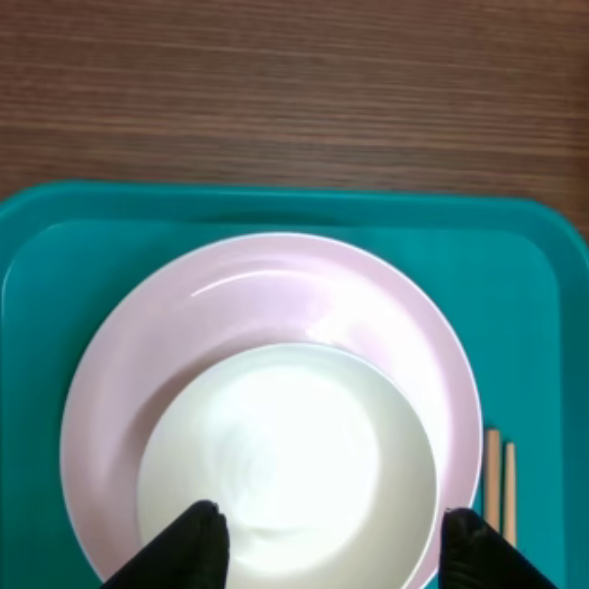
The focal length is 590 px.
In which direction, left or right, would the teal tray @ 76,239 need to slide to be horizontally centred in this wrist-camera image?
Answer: right
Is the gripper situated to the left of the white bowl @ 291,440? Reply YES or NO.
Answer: NO.
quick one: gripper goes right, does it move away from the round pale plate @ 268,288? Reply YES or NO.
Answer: YES.
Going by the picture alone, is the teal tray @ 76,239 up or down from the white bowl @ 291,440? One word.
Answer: up
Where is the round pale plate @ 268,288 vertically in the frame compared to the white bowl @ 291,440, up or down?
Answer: up
